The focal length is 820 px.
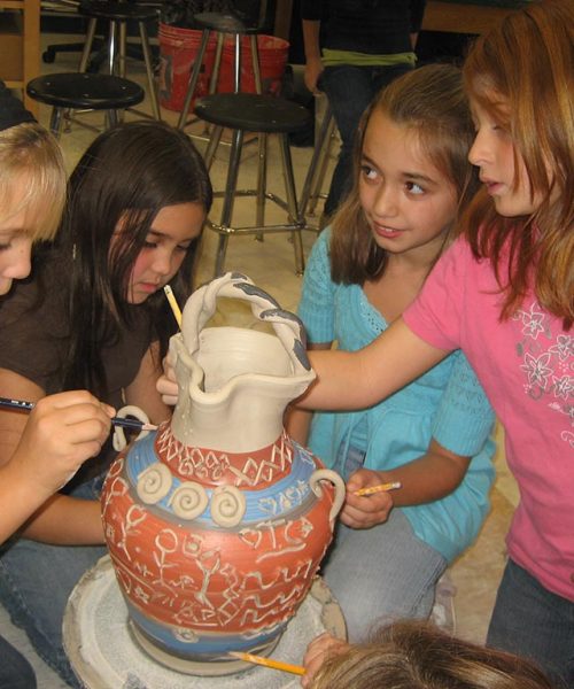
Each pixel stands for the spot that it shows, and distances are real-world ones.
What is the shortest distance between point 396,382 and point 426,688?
25.1 inches

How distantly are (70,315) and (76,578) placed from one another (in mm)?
410

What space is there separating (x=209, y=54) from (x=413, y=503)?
354cm

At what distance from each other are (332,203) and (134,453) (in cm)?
217

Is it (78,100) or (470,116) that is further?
(78,100)

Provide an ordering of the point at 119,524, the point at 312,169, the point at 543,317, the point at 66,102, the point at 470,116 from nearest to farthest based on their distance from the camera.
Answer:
1. the point at 119,524
2. the point at 543,317
3. the point at 470,116
4. the point at 66,102
5. the point at 312,169

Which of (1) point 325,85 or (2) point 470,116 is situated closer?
(2) point 470,116

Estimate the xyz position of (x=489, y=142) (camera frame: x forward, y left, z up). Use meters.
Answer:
(1.02, -0.25, 0.25)

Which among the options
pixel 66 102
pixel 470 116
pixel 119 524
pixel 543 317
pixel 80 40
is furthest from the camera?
pixel 80 40

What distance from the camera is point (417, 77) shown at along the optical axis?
4.33 feet

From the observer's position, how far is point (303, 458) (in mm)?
919

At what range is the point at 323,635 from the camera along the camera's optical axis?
0.92 metres

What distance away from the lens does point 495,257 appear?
113 cm

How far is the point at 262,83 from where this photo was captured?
4.06 meters

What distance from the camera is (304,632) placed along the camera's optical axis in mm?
1021

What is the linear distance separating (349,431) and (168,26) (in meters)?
3.37

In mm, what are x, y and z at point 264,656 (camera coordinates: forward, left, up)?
(972, 26, -368)

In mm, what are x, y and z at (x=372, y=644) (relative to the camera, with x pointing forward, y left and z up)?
(711, -74, -260)

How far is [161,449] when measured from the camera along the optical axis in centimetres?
87

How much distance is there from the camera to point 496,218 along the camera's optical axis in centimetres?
114

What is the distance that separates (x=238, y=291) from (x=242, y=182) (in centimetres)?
286

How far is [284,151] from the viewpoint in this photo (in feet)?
8.99

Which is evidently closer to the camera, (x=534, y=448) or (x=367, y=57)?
(x=534, y=448)
